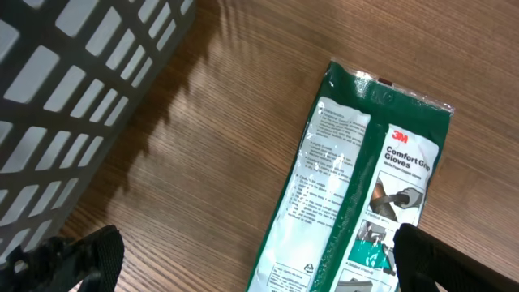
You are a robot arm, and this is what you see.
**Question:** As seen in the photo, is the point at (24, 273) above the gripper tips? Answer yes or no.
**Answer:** No.

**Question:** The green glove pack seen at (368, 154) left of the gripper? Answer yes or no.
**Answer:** No.

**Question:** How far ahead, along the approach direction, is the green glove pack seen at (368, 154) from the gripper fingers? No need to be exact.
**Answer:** The green glove pack seen at (368, 154): 0.14 metres.

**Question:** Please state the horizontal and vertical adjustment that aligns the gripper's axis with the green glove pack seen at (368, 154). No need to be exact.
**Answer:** Move 0.10 metres to the right and 0.04 metres down.

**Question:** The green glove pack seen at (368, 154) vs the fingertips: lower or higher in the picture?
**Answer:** In the picture, the green glove pack seen at (368, 154) appears higher than the fingertips.

